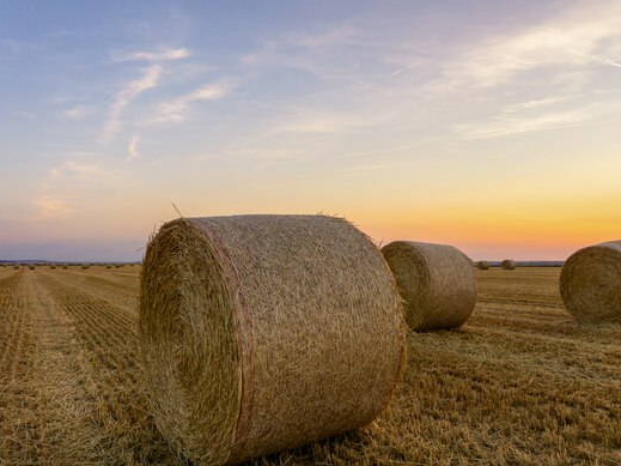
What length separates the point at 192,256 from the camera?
5110mm

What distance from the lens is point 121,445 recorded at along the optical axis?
520 cm

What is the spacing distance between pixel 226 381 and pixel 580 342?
7489 millimetres

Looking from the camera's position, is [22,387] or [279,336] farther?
[22,387]

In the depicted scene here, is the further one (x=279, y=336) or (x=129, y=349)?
(x=129, y=349)

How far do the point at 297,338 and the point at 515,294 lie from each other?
1643 cm

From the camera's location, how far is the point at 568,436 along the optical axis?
16.4ft

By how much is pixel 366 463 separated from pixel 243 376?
125 centimetres

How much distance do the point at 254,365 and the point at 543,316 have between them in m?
10.8

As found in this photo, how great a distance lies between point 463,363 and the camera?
7.90m

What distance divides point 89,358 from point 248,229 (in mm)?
5232

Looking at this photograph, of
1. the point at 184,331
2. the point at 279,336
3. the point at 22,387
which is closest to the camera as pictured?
the point at 279,336

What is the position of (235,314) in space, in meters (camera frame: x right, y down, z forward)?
(-0.57, 0.62, 4.34)

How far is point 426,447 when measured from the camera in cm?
472

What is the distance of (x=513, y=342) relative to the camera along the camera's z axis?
961cm

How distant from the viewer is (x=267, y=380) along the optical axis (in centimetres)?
431

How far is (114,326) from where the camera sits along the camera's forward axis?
12279mm

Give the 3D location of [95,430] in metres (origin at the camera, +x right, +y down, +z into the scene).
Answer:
(-2.10, 1.93, 5.58)

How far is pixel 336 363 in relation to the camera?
15.3ft

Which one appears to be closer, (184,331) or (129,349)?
(184,331)

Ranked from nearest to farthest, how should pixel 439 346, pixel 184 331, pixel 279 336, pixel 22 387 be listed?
pixel 279 336
pixel 184 331
pixel 22 387
pixel 439 346

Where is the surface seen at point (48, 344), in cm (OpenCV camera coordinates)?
(-471, 201, 1032)

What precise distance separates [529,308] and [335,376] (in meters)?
11.7
